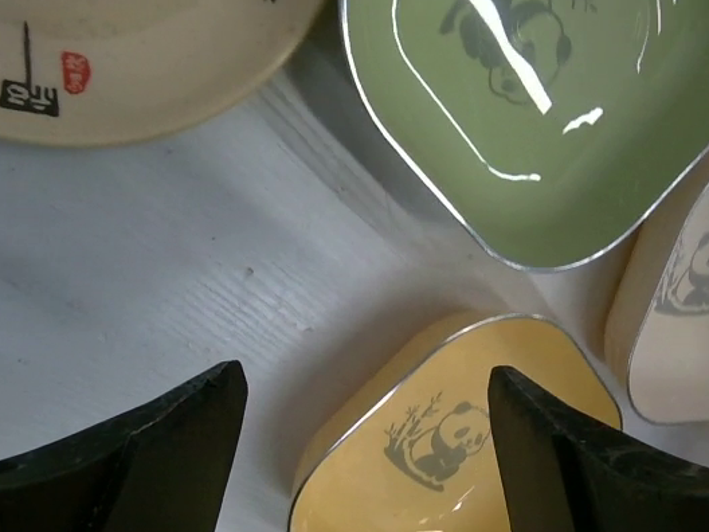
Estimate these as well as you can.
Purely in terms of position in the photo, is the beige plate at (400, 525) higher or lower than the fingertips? lower
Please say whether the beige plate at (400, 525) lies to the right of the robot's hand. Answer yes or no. yes
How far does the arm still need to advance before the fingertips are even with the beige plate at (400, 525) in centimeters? 0.5cm
